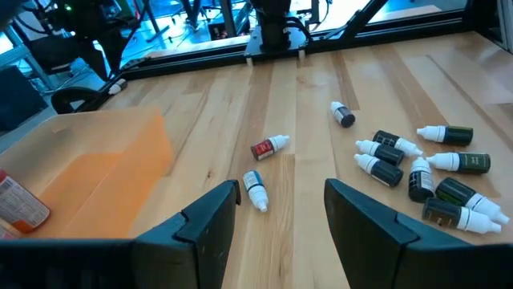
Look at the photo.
Along the approach direction, how far is the white cap at (444, 160) past the fingertips?
Answer:
about 127 mm
What tool-frame translation puts the tip on the red bottle at (24, 212)?
Answer:
left 267 mm, down 108 mm, forward 143 mm
Is the white cap at (444, 160) left or right of the robot hand?
Answer:
right
